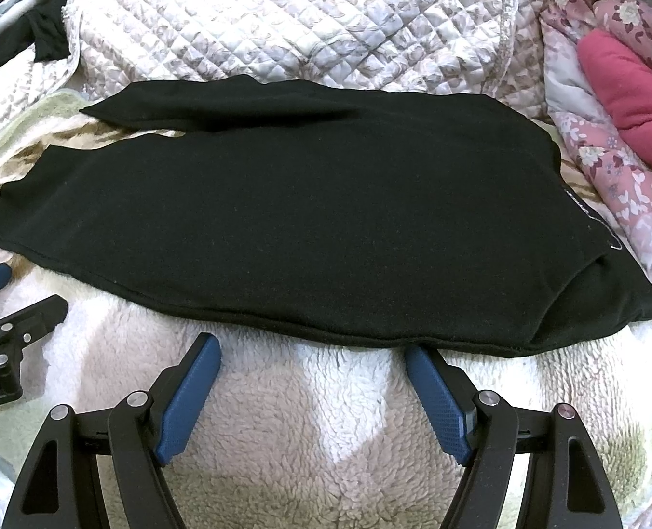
1. Estimate depth: the surface at (183,299). Use inches. Tell me briefly.
About 4.6 inches from the camera.
2. does the surface at (461,277) exceed 3 inches in distance from the camera
yep
3. In this picture, how far from the camera is the surface at (116,68), in inches? Tell me briefly.
Roughly 13.5 inches.
